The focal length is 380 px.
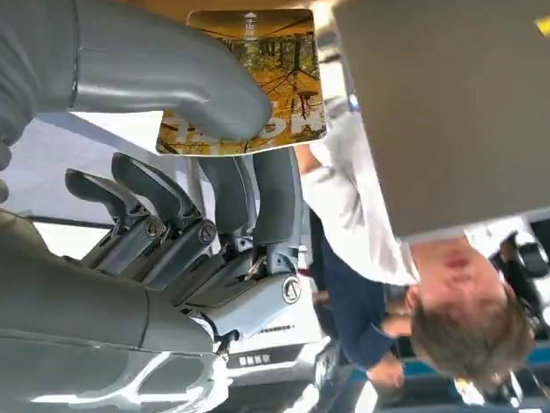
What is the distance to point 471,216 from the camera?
249mm

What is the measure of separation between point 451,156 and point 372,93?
0.265 ft

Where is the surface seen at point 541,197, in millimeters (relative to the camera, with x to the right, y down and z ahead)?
(169, -6, 241)

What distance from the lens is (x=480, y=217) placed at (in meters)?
0.246

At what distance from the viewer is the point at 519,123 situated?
26.2 centimetres

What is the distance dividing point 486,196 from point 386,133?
8.3 cm

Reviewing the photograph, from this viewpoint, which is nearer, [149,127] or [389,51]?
[389,51]

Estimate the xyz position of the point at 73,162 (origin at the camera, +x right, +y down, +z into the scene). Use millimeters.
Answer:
(-1238, -268, 2284)

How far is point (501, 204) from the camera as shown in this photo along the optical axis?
246 mm

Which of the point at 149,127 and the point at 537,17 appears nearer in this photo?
the point at 537,17

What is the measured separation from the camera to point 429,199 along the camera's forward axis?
0.854 feet

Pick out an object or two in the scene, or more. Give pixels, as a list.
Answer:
- card (281, 58)

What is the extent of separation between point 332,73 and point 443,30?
0.646ft

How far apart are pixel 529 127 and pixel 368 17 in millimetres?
162

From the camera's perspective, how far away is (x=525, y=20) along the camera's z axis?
288 mm

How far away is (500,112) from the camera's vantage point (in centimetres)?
26.9

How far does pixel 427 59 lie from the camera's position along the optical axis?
0.301 metres
